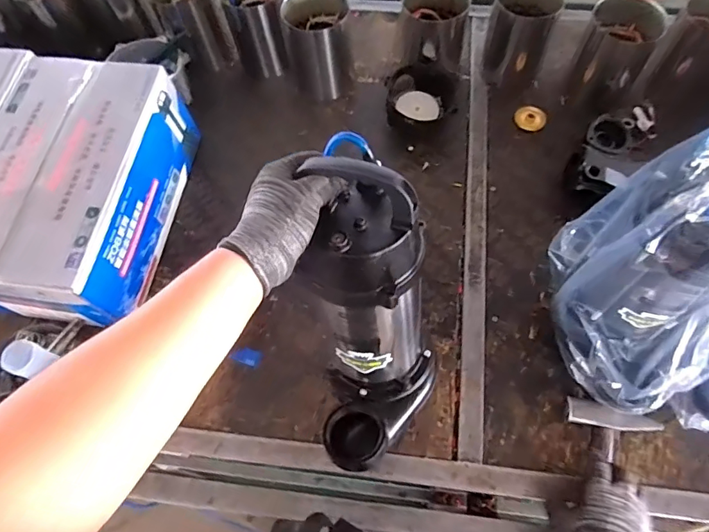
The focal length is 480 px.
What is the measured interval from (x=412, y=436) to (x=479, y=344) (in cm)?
17.2

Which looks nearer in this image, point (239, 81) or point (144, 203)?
point (144, 203)

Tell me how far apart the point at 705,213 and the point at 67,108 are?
855 millimetres

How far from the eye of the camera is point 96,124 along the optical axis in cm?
74.3

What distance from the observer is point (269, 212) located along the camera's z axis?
0.402 metres

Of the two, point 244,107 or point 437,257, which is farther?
point 244,107

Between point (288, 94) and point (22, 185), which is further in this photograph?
point (288, 94)

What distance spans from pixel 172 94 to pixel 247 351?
18.07 inches

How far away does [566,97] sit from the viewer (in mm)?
928

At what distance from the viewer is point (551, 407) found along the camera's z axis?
0.693m

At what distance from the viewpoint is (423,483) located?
64.7cm

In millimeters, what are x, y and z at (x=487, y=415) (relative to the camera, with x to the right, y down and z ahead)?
(196, 220, 690)

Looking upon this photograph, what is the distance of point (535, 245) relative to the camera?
2.610 feet

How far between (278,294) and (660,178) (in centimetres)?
55.7

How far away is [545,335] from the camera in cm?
73.1

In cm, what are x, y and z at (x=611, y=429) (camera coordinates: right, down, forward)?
(36.5, 23.2, 66.1)

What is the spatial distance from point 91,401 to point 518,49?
89.3cm

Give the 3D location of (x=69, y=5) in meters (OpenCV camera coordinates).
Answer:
(-0.564, -0.517, 0.967)

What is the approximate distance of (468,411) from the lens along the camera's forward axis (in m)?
0.693

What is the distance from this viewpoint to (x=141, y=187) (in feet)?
2.485

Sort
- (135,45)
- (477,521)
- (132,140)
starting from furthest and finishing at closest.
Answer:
1. (135,45)
2. (132,140)
3. (477,521)

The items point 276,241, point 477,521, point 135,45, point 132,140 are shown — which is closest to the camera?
point 276,241

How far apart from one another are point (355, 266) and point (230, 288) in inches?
4.61
